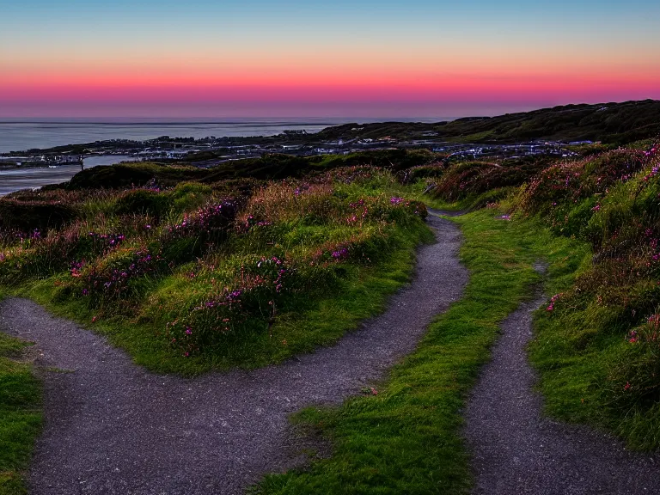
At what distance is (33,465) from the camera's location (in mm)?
6296

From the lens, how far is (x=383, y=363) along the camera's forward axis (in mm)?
9068

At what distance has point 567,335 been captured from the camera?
9.13 metres

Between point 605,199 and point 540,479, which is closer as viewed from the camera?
point 540,479

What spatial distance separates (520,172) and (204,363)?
831 inches

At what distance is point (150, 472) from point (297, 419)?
1885mm

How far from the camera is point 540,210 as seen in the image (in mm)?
18079

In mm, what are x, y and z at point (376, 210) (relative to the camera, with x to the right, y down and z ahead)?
(1399, -1099, 17388)

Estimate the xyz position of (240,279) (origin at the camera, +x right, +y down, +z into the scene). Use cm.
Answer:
(-173, 62, 1097)

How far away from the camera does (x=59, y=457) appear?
646cm

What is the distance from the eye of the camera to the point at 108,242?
15790mm

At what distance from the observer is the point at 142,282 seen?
12243 mm

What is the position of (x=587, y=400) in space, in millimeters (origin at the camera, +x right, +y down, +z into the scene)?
(3164, 1879, 7248)

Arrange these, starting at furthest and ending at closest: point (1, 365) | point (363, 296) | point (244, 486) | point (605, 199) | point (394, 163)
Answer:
point (394, 163) → point (605, 199) → point (363, 296) → point (1, 365) → point (244, 486)

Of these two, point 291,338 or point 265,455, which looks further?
point 291,338

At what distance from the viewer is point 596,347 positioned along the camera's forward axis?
8.56 metres

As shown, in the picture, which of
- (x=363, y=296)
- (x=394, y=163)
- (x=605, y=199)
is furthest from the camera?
(x=394, y=163)

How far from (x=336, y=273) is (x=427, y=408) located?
5398 millimetres

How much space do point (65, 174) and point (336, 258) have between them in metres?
64.8

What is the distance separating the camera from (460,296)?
1192cm

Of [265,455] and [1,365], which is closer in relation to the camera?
[265,455]

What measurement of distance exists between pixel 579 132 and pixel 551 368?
8164 cm

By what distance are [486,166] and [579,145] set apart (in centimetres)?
3317
